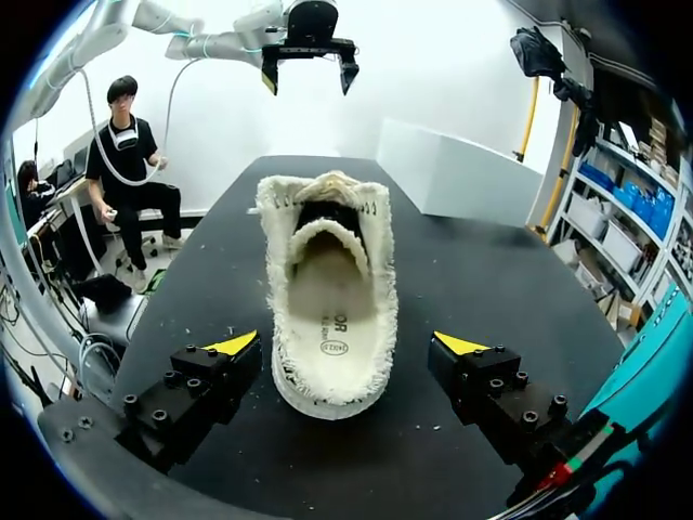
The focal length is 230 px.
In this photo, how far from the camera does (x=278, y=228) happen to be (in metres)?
0.14

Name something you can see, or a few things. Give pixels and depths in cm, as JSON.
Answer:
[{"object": "shoe", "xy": [330, 302], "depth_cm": 16.3}]

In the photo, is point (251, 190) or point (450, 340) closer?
point (450, 340)

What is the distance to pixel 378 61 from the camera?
40.44 inches

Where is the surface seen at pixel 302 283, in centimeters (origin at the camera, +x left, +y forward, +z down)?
(3.3, 16.8, 2.0)

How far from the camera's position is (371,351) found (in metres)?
0.12

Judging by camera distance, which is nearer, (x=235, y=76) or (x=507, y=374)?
(x=507, y=374)

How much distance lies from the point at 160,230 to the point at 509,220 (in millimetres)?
2366

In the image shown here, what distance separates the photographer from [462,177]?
0.34 m

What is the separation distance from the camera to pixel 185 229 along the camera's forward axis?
62.19 inches

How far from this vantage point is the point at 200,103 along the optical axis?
1066 mm

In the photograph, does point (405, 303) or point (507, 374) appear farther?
point (405, 303)

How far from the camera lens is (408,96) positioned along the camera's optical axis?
117.5 centimetres

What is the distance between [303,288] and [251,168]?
0.47m

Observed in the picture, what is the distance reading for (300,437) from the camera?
0.10 m

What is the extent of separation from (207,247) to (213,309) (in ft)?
0.33

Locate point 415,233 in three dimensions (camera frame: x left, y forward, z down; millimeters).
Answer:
(-99, 318, -33)

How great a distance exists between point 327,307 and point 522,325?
0.21m
